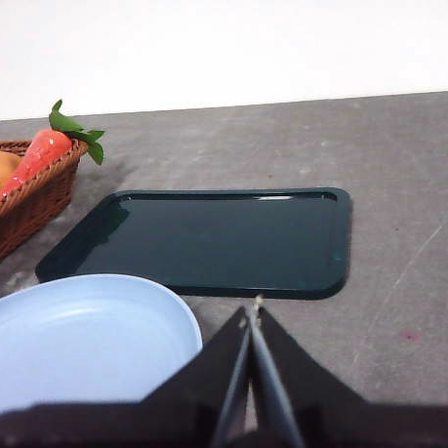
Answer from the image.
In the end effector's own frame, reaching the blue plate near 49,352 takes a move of fourteen centimetres to the left, twelve centimetres down and fifteen centimetres forward.
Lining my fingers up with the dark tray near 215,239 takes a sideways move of three centimetres to the left.
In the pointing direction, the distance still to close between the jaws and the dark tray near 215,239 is twenty-six centimetres.
